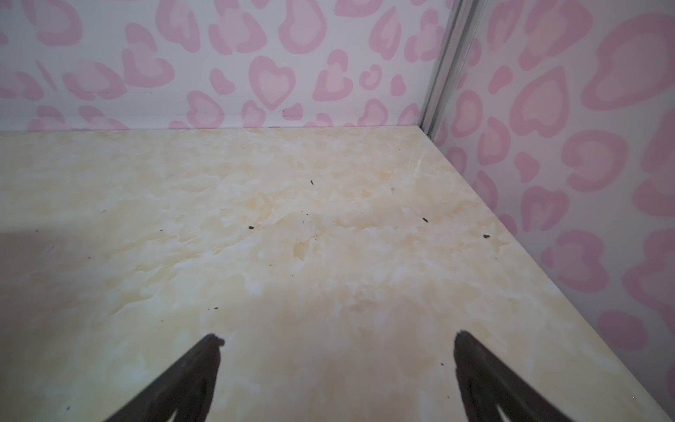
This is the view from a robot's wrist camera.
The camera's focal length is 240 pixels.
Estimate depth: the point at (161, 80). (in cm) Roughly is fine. 36 centimeters.
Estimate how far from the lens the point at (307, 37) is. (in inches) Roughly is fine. 14 inches.
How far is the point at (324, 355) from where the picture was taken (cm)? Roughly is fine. 17 centimeters.
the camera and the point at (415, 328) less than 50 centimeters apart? Yes.
